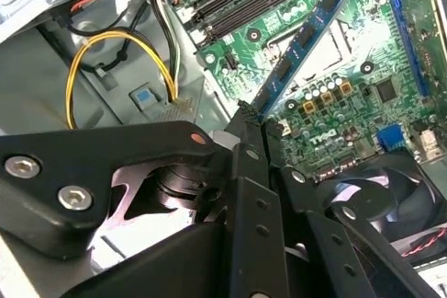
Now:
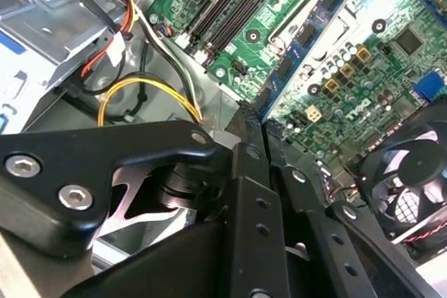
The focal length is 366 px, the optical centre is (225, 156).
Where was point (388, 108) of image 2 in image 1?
[350, 144]
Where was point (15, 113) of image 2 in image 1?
[0, 22]
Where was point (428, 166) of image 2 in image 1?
[376, 205]
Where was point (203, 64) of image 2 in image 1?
[197, 45]
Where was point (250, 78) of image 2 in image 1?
[236, 74]
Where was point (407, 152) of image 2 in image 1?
[358, 188]
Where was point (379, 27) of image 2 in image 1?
[367, 68]
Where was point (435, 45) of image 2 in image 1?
[406, 102]
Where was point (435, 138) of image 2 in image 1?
[384, 183]
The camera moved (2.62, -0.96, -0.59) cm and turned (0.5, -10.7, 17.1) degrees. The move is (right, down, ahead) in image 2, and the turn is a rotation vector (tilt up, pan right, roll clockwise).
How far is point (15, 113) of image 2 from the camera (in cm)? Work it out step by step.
In image 1: (0, 22)
Lens distortion: small
With the camera's turn undone = (0, 22) rotated by (-0.5, 10.7, -17.1) degrees = (60, 94)
Parallax in x = 60 - 15 = 45 px
Pixels from centre = 60 - 225 = -165 px
Depth = (focal length * move right - pixels from centre * move ahead) / parallax = (366 * 2.62 - (-165) * (-0.59)) / 45 = (958.92 - 97.35) / 45 = 861.57 / 45 = 19.1 cm
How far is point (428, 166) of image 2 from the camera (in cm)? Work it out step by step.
In image 1: (376, 205)
Lens distortion: small
With the camera's turn undone = (376, 205) rotated by (-0.5, 10.7, -17.1) degrees = (472, 151)
Parallax in x = 472 - 428 = 44 px
Pixels from centre = 472 - 225 = 247 px
Depth = (focal length * move right - pixels from centre * move ahead) / parallax = (366 * 2.62 - 247 * (-0.59)) / 44 = (958.92 - (-145.73)) / 44 = 1104.65 / 44 = 25.1 cm
